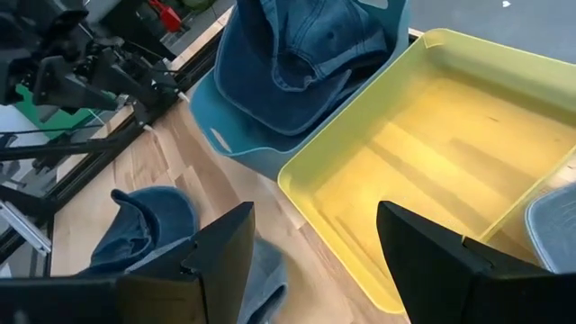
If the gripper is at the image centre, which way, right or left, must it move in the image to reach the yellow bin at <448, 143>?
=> right
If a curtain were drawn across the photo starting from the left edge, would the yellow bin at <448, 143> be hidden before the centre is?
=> no
